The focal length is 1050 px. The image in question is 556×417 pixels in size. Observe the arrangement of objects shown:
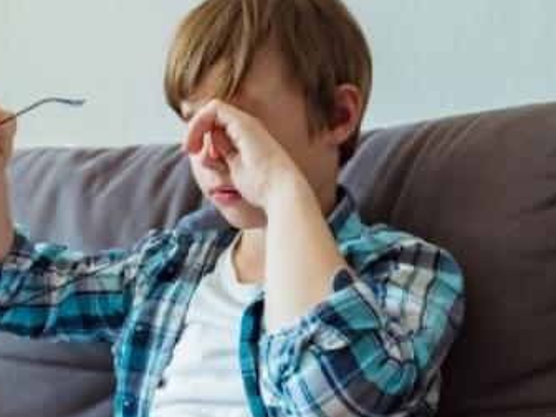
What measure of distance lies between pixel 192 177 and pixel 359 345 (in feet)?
1.53

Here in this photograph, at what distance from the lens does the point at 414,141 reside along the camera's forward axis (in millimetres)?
1078

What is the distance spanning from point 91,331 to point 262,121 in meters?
0.34

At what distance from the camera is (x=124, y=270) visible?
1.14m

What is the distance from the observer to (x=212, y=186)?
974mm

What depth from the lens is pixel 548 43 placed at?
47.1 inches

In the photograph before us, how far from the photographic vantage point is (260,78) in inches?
38.0

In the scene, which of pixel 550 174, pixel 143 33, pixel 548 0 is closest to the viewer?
pixel 550 174

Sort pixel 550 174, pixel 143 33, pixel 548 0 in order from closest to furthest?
1. pixel 550 174
2. pixel 548 0
3. pixel 143 33

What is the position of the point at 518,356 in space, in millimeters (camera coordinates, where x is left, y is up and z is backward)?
(-209, -130, -951)

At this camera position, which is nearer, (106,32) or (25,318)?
(25,318)

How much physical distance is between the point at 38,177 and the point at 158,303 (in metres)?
0.34

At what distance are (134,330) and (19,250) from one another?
0.56 feet

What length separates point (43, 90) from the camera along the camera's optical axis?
171cm

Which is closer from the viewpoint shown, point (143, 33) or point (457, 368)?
point (457, 368)

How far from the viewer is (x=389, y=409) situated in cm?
81

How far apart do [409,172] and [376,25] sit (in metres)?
0.33

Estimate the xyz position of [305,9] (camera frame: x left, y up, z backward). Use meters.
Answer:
(-0.03, 0.19, -1.01)

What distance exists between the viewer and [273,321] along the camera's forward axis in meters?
0.85

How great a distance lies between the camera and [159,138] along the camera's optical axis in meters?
1.56

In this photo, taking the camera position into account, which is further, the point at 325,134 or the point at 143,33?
the point at 143,33

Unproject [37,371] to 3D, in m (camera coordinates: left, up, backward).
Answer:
(0.28, -0.19, -1.21)

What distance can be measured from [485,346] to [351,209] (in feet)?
0.57
